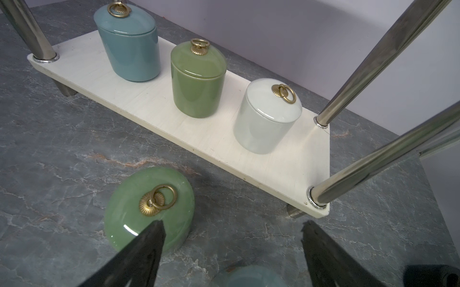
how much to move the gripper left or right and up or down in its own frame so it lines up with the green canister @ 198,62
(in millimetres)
left: 42 mm, up: 79 mm
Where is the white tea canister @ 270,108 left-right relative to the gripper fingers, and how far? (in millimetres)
right: 45 mm
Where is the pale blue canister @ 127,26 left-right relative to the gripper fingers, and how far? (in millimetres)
left: 139 mm
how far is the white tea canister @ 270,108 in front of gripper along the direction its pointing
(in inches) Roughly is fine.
5 in
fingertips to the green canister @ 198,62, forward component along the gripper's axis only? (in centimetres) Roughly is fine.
16 cm
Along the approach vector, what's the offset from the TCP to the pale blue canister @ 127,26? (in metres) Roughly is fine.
0.19 m
